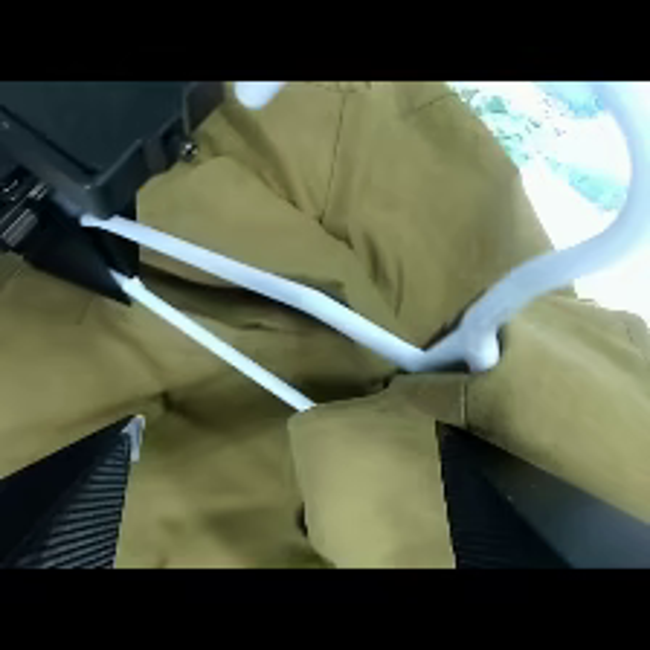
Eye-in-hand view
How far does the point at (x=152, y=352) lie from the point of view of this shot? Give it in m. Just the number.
0.386

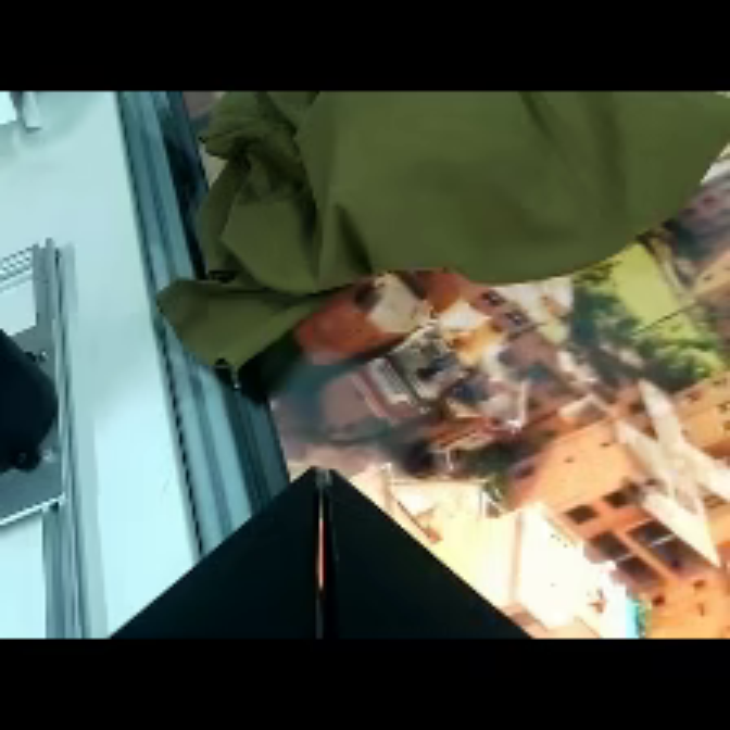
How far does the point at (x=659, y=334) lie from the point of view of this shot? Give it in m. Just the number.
0.474

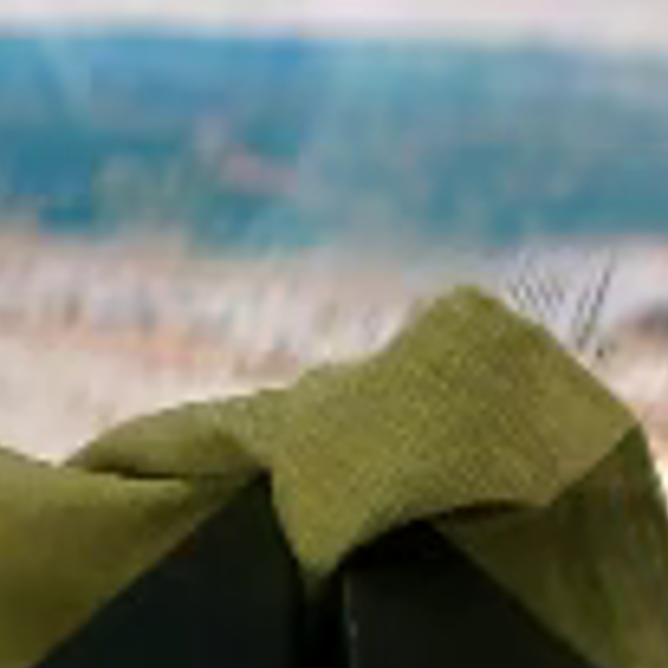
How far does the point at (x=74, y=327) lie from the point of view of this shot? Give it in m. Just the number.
0.903

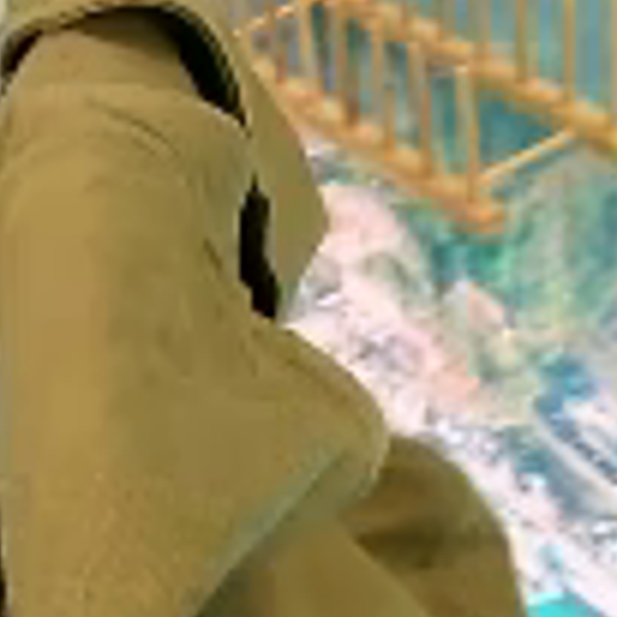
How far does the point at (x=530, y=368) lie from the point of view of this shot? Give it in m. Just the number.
0.730

